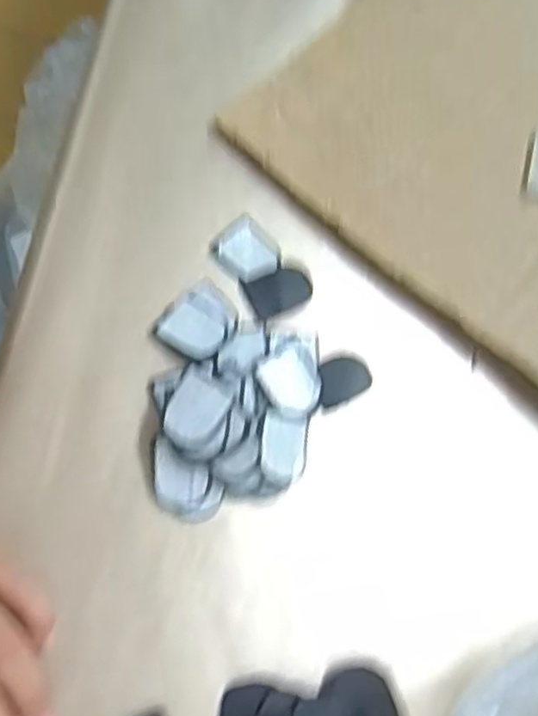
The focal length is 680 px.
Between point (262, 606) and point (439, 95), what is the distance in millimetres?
300

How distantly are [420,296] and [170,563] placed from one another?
18.2 cm

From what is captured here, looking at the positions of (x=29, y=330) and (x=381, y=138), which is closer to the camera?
(x=29, y=330)

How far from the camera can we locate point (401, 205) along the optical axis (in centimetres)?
37.7

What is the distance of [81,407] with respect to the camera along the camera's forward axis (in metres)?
0.322

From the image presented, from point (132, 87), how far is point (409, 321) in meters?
0.208

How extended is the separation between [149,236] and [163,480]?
134 mm

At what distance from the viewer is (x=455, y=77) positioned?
40.9 cm

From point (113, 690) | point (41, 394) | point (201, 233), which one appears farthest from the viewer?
point (201, 233)

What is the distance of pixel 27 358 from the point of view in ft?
1.081

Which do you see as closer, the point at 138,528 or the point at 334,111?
the point at 138,528

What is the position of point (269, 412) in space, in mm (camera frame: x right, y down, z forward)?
(0, 26, 320)

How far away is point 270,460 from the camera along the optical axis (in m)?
0.313

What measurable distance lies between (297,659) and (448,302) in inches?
7.45

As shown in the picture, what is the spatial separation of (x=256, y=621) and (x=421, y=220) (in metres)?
0.224

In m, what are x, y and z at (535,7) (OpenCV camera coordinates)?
(0.159, -0.209, 0.427)

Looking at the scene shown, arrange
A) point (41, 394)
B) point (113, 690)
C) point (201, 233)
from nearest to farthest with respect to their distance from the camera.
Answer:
point (113, 690) < point (41, 394) < point (201, 233)

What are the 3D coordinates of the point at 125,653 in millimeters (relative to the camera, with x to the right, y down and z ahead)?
(-63, 130, 287)

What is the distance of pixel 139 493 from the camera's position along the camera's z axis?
31.1 cm

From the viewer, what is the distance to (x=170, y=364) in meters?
0.333

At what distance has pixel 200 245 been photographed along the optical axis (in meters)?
0.360

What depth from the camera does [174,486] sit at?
1.012 feet
